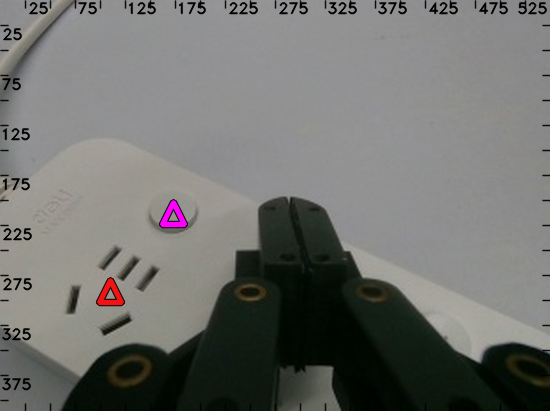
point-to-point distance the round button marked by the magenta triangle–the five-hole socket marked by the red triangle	0.03 m
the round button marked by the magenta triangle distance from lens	0.11 m
